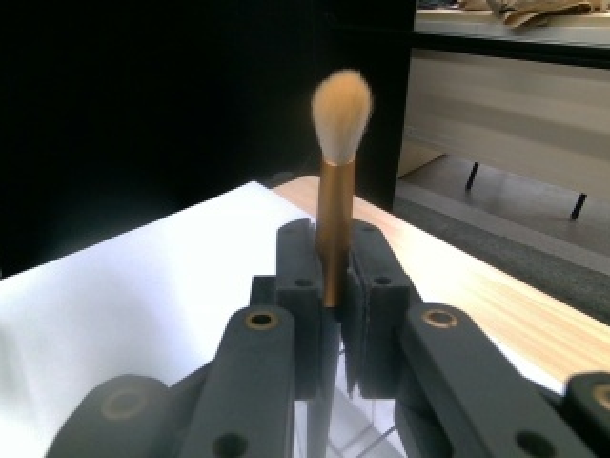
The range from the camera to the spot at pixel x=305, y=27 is 4 feet.
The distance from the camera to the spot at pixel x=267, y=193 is 2 feet.
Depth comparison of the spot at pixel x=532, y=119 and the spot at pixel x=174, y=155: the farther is the spot at pixel x=532, y=119.
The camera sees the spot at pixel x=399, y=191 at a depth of 6 feet.
